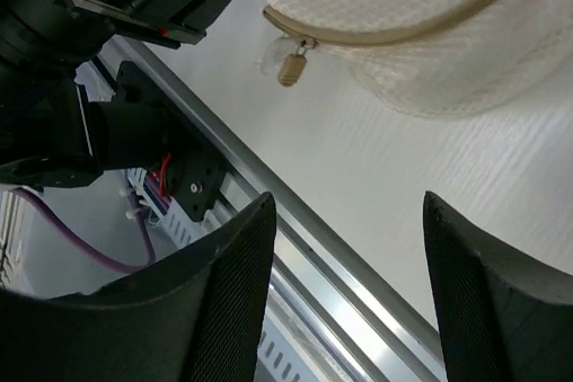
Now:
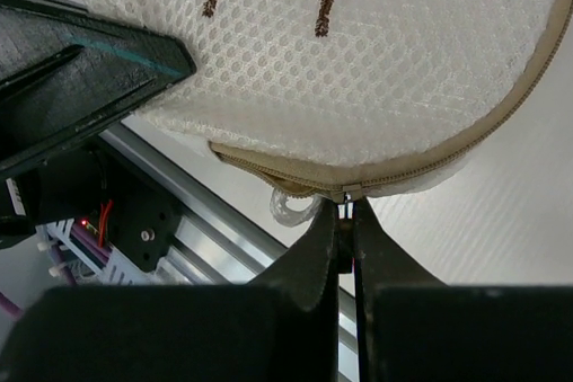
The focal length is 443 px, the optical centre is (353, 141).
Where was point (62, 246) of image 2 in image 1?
[137, 192]
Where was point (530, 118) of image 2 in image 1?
[558, 84]
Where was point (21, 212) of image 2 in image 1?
[91, 154]
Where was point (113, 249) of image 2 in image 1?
[172, 199]
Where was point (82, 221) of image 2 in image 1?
[153, 173]
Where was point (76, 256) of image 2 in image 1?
[147, 203]
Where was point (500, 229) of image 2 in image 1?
[517, 208]
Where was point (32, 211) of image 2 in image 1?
[101, 155]
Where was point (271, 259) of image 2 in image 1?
[296, 220]
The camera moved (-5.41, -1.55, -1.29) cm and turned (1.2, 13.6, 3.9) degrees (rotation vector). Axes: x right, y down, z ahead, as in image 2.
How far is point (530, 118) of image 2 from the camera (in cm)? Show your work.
Same point in image 1: (558, 84)
Lens distortion: small
With the camera's turn undone = (558, 84) rotated by (-1.2, -13.6, -3.9) degrees = (437, 88)
Parallax in x = 437 − 530 = -93 px
Pixels from centre = 437 − 353 = 84 px
Depth = (focal length × move right − pixels from centre × move ahead) / parallax = (443 × (-5.41) − 84 × (-1.29)) / (-93) = (-2396.63 − (-108.36)) / (-93) = -2288.27 / (-93) = 24.6 cm
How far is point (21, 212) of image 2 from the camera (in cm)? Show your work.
Same point in image 1: (91, 154)
Lens distortion: small
With the camera's turn undone = (91, 154) rotated by (-1.2, -13.6, -3.9) degrees = (-76, 192)
Parallax in x = -76 − 21 = -97 px
Pixels from centre = -76 − 353 = -429 px
Depth = (focal length × move right − pixels from centre × move ahead) / parallax = (443 × (-5.41) − (-429) × (-1.29)) / (-97) = (-2396.63 − 553.41) / (-97) = -2950.04 / (-97) = 30.4 cm
